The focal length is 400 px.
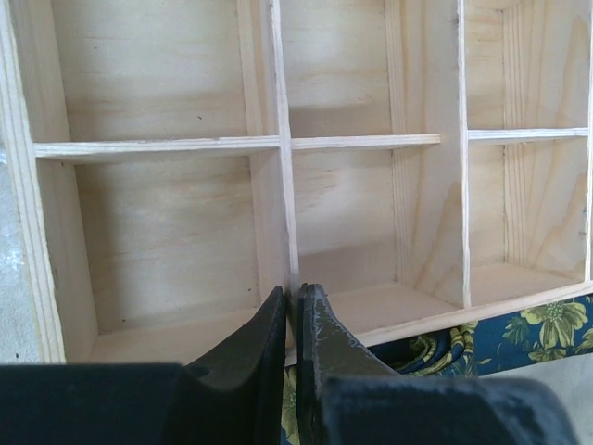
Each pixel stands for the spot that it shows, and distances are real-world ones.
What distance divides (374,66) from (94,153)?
13.8 centimetres

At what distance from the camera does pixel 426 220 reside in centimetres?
18.5

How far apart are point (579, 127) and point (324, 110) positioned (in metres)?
0.121

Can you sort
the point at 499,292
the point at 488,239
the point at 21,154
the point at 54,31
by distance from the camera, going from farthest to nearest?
1. the point at 488,239
2. the point at 499,292
3. the point at 54,31
4. the point at 21,154

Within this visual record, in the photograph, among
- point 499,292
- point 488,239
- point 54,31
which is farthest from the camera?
point 488,239

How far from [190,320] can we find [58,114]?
97 millimetres

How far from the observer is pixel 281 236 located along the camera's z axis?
146mm

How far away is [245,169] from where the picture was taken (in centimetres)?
18.4

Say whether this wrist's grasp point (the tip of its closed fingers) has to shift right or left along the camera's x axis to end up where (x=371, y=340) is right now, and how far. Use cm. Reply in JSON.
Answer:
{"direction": "right", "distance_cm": 2.8}

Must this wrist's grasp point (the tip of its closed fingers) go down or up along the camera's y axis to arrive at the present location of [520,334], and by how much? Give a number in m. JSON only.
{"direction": "down", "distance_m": 0.039}

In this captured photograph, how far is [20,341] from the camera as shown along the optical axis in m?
0.165

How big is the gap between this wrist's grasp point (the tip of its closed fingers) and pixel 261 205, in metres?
0.044

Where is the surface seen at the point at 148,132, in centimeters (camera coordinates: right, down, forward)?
(-6.2, -3.8, 17.1)

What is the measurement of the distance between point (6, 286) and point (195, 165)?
0.286 feet

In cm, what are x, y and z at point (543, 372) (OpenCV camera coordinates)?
(16.7, 10.1, 25.6)

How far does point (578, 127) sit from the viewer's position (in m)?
0.179

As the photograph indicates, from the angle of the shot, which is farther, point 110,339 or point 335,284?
point 335,284

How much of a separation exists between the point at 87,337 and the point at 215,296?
53 mm

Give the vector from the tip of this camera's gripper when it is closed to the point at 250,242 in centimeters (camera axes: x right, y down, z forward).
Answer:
(-2.3, -1.7, 4.0)

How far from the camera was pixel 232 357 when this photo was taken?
8.4 cm

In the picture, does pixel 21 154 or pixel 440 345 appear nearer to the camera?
pixel 21 154

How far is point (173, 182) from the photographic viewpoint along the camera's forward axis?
17.6 cm

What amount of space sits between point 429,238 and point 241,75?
0.373ft

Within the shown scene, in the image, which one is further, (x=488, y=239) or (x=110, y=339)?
(x=488, y=239)

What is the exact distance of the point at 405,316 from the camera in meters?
0.166

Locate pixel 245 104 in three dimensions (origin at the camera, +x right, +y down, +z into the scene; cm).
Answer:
(-2.3, -5.3, 18.1)

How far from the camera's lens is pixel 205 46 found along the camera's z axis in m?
0.175
